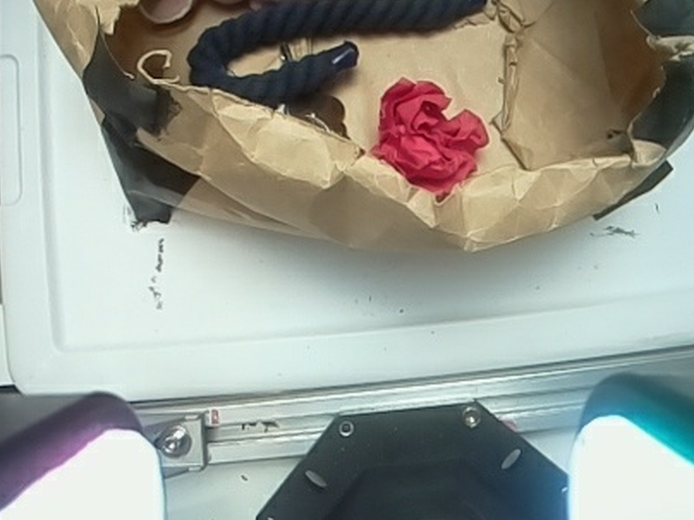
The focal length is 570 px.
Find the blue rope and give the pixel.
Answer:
(316,18)

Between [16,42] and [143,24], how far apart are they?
7.8cm

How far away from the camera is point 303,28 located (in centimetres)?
28.3

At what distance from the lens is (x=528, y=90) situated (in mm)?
289

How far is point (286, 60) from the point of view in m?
0.289

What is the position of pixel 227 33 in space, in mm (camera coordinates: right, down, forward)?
(-60, -114, 279)

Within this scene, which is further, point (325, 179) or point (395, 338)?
point (395, 338)

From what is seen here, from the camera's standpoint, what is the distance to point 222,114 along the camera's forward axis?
18.3 cm

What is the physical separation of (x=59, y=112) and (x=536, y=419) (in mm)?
299

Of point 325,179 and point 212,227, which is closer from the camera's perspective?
point 325,179

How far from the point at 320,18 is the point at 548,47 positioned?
4.74 inches

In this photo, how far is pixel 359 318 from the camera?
29.1 centimetres

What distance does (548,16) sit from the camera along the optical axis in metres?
0.288

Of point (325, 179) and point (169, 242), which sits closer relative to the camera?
point (325, 179)

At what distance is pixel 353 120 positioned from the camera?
0.960ft

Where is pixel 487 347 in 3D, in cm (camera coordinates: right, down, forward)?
(7.1, 4.5, 29.0)

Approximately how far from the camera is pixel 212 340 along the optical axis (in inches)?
11.50

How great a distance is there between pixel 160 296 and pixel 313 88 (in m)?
0.132
